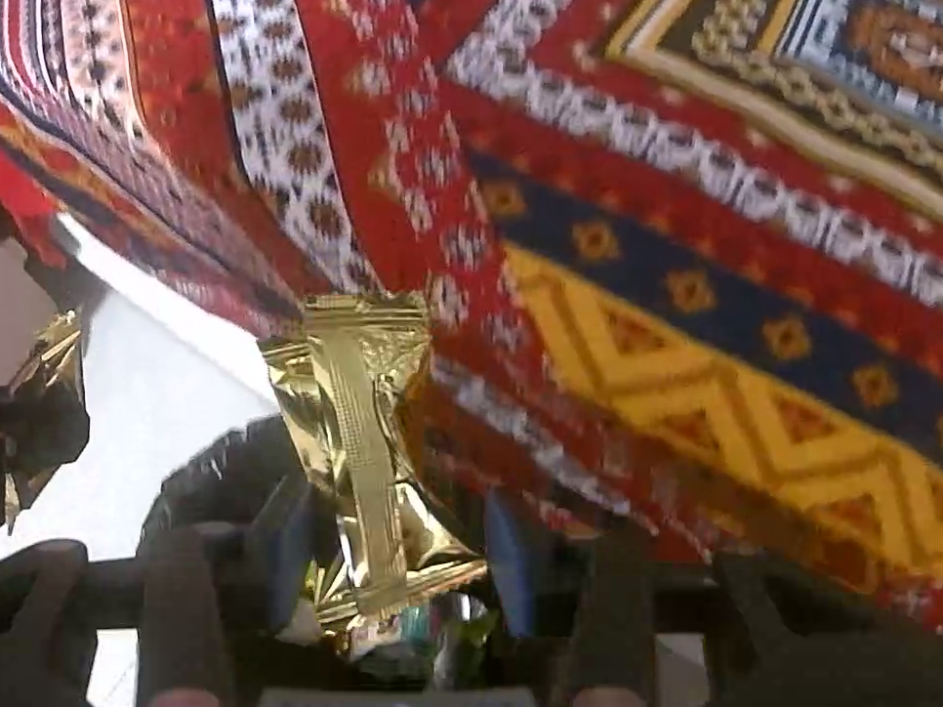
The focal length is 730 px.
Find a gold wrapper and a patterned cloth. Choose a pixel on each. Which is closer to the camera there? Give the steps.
Gold wrapper: pixel (345, 377), depth: about 14.1 cm
Patterned cloth: pixel (761, 148), depth: about 22.0 cm
Depths: 14.1 < 22.0
Closer to the camera: gold wrapper
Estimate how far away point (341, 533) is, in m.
0.133
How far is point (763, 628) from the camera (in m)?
0.065
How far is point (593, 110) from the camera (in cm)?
23.5
